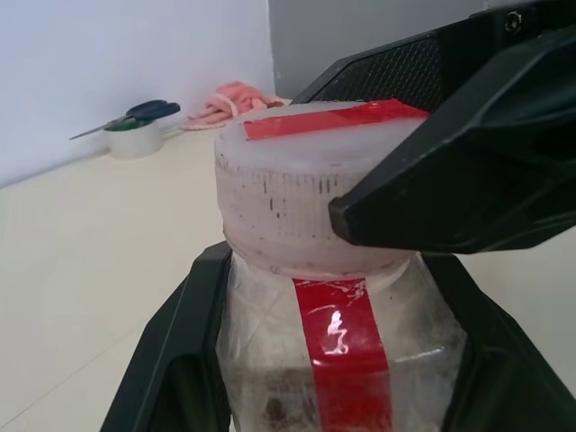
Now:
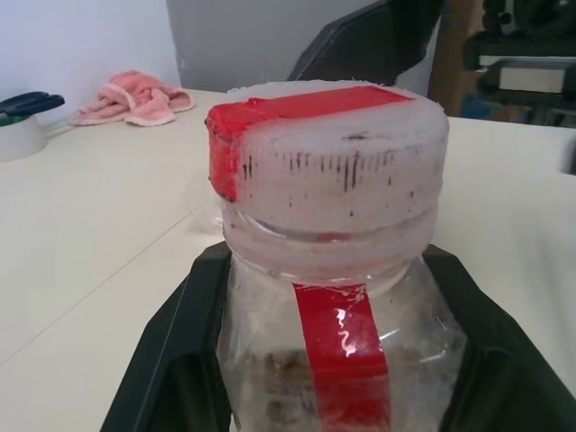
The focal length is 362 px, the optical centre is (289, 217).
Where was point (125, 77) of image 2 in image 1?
[230, 88]
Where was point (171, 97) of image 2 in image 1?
[268, 106]
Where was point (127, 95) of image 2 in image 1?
[231, 104]
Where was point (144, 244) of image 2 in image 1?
hidden
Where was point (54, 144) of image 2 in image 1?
[168, 146]
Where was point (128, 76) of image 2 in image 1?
[232, 86]
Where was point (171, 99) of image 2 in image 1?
[268, 108]
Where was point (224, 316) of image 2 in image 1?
on the gripper
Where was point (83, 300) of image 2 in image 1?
hidden
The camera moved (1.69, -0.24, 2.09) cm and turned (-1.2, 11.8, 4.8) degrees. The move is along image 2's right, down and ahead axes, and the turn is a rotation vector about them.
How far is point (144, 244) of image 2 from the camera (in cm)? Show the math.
In image 1: hidden, so can't triangulate
Depth ≈ 33.4 cm
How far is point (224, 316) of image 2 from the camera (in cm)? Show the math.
In image 1: it moves with the camera, so can't triangulate
Depth ≈ 6.7 cm
